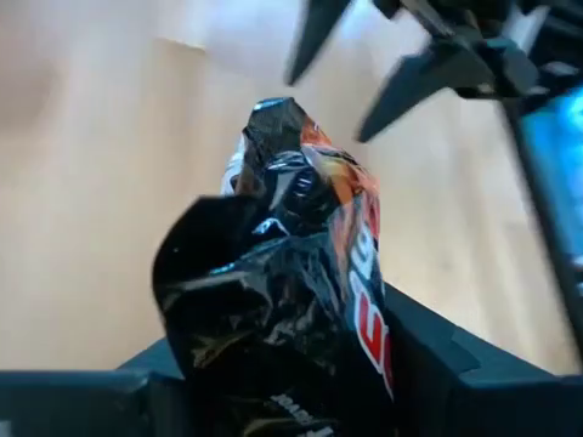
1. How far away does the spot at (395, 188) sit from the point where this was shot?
It's about 332mm away.
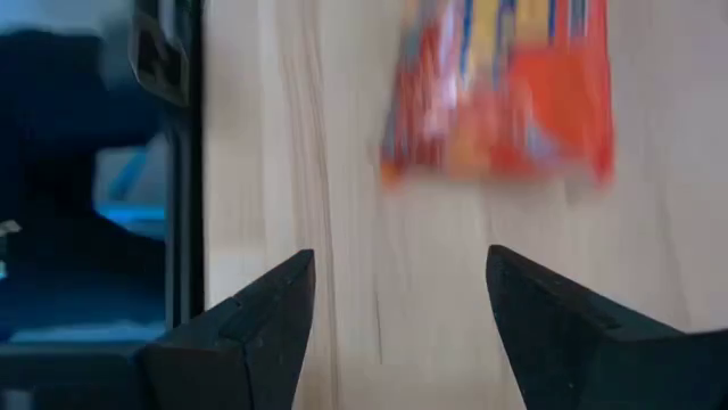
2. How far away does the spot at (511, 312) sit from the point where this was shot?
It's about 91mm away.
